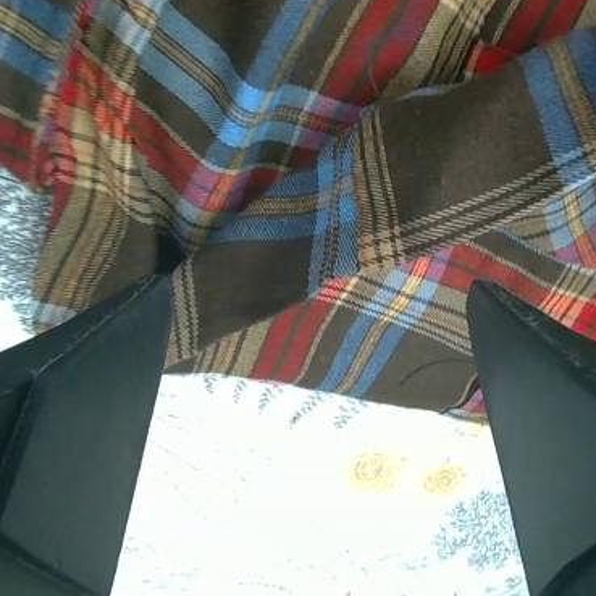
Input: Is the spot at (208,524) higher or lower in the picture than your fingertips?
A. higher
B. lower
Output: B
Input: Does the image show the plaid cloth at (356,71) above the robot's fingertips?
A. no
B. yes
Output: B
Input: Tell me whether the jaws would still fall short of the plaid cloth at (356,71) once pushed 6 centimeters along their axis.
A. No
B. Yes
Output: B
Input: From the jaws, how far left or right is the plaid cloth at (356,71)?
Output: 1.1 centimeters right
